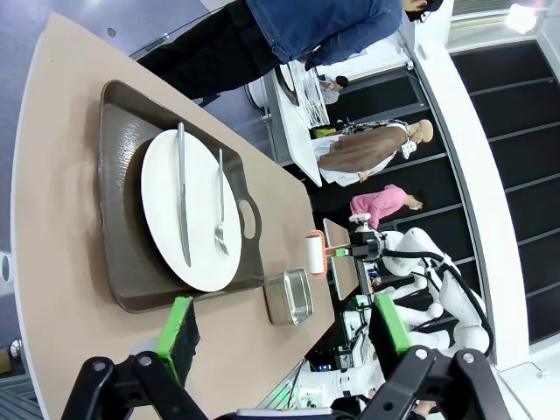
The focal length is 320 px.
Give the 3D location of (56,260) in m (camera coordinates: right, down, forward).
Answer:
(-0.213, 0.043, 0.249)

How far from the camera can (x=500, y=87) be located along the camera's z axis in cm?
360.2

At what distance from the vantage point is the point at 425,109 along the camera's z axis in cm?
406.6

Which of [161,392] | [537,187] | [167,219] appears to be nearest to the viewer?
[161,392]

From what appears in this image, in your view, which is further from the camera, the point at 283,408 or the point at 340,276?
the point at 340,276

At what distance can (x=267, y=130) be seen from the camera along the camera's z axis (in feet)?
10.63

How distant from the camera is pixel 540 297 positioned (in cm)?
326.0

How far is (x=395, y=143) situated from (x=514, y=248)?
2.95 meters

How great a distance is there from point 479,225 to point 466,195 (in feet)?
1.50

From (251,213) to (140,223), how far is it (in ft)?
1.22

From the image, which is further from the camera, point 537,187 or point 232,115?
point 537,187

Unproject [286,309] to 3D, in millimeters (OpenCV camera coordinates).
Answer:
(15, 198, 649)

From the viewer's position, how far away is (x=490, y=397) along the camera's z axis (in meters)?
0.06

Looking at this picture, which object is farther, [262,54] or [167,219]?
[262,54]

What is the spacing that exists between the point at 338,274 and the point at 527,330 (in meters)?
3.44

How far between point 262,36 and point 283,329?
948 mm

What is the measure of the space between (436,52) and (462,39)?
0.49 metres

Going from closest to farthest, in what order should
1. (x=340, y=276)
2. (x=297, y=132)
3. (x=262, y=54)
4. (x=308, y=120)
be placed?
(x=262, y=54) < (x=297, y=132) < (x=308, y=120) < (x=340, y=276)

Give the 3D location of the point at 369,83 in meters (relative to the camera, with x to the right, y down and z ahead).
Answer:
(1.355, -1.974, 4.381)

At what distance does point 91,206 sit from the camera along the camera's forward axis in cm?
30.8

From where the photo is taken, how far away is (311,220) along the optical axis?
127.8cm

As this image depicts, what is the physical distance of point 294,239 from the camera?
1.00 meters

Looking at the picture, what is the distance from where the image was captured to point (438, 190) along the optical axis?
13.821ft
